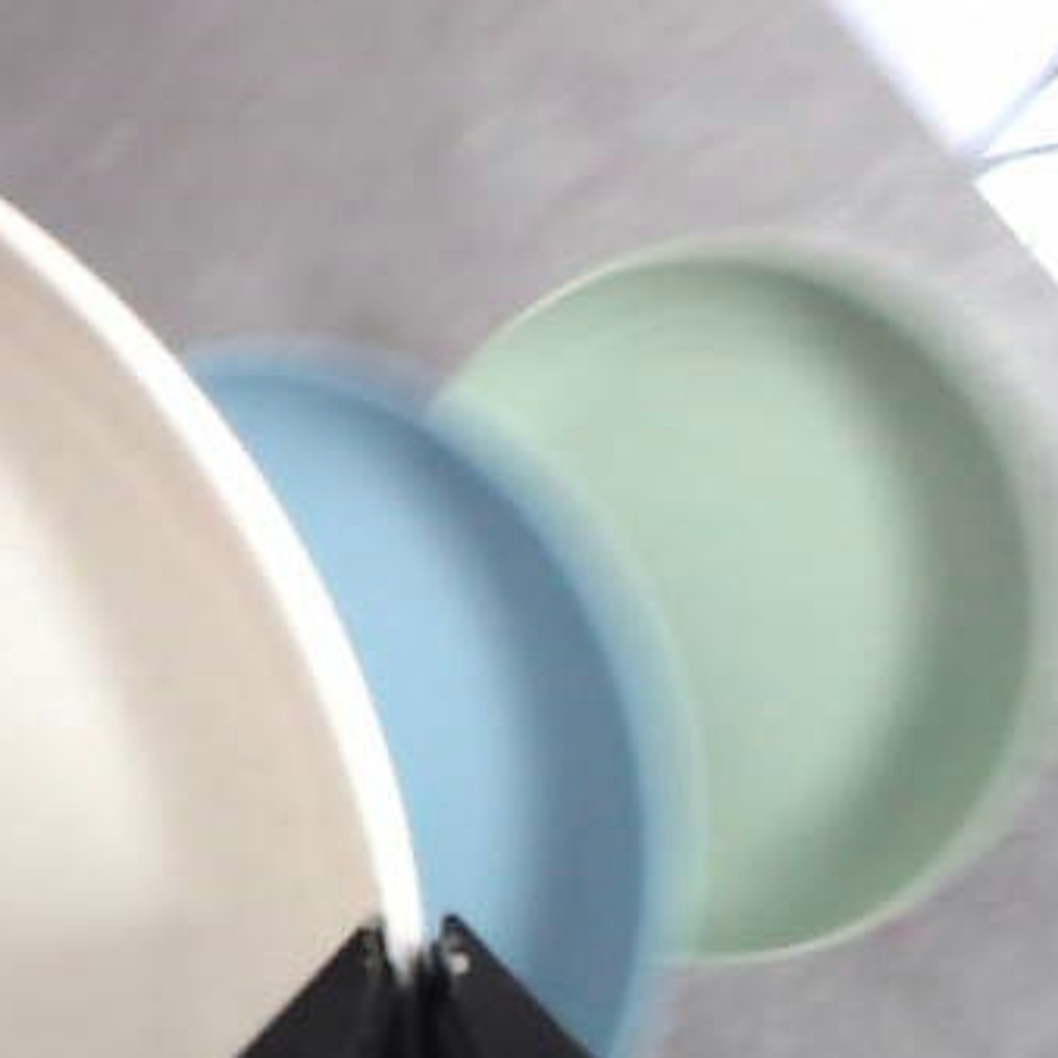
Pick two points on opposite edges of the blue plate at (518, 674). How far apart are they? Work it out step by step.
Actual span ≈ 14.1 cm
Edges: (358, 355), (644, 1009)
Apparent span = sqrt((644 - 358)^2 + (1009 - 355)^2) = 714 px
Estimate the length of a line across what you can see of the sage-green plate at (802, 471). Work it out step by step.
Actual span ≈ 18.3 cm
Edges: (667, 250), (934, 885)
Apparent span = sqrt((934 - 667)^2 + (885 - 250)^2) = 689 px
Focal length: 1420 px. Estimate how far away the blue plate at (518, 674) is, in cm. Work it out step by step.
Distance from the camera = focal length * actual span / apparent span = 1420 * 14.1 / 714 = 28.0 cm
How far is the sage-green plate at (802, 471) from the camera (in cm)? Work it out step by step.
Distance from the camera = focal length * actual span / apparent span = 1420 * 18.3 / 689 = 37.7 cm
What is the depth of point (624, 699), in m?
0.27
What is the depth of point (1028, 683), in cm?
36.7
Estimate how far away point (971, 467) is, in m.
0.38
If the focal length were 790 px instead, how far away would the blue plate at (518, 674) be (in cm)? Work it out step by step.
Distance from the camera = focal length * actual span / apparent span = 790 * 14.1 / 714 = 15.6 cm
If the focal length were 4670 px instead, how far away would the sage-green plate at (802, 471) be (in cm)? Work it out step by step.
Distance from the camera = focal length * actual span / apparent span = 4670 * 18.3 / 689 = 124.0 cm
